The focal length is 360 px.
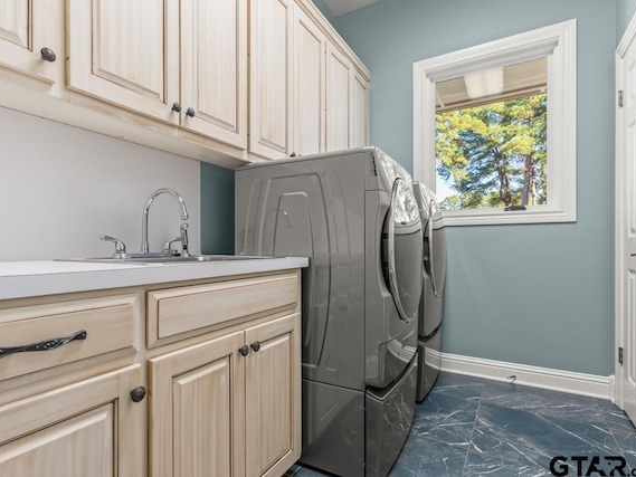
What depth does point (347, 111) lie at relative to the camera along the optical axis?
2.62m

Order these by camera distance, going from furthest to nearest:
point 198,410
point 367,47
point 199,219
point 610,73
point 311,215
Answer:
point 367,47, point 610,73, point 199,219, point 311,215, point 198,410

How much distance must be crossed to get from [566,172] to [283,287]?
214 centimetres

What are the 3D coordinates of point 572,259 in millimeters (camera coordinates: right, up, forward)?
(1661, -139, 2422)

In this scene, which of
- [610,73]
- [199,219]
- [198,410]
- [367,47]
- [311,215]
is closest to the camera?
[198,410]

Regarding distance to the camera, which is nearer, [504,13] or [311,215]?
[311,215]

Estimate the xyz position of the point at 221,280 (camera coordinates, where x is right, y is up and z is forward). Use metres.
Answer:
(-0.30, -0.13, 1.11)

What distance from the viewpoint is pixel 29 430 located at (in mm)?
640

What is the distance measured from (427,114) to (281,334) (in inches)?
89.9

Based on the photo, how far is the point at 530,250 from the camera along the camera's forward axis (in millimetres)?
2528

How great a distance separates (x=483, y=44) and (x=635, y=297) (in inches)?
76.3

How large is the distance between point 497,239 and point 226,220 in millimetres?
1906

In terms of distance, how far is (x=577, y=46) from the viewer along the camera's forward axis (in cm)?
242

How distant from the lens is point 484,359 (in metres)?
2.64

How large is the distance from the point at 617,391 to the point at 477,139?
1879 mm

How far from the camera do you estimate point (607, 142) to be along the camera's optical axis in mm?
2333

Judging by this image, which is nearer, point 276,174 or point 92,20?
point 92,20

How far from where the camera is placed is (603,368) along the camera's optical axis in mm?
2340

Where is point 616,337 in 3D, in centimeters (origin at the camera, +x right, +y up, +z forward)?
(181, -60, 226)

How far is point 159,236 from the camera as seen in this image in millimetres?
1617

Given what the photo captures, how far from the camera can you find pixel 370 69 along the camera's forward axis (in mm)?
3081

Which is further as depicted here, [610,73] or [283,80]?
[610,73]

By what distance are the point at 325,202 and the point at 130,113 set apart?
788 mm
